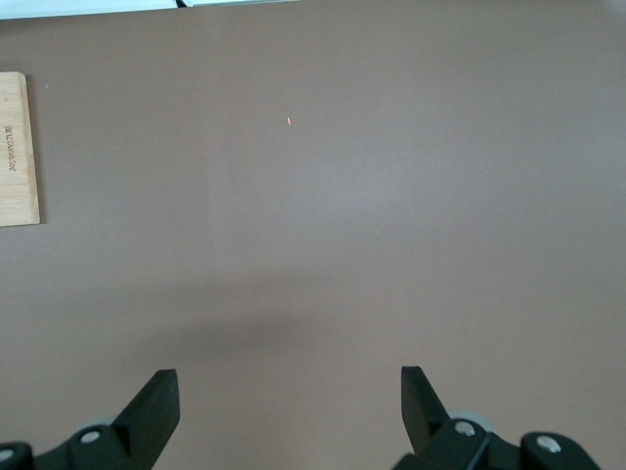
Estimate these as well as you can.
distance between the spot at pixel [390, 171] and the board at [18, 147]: 0.591 m
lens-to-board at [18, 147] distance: 0.589 m
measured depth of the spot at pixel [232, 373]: 0.619 m
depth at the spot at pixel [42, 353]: 0.613 m
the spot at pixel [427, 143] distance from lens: 0.614 m
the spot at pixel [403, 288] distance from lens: 0.620 m
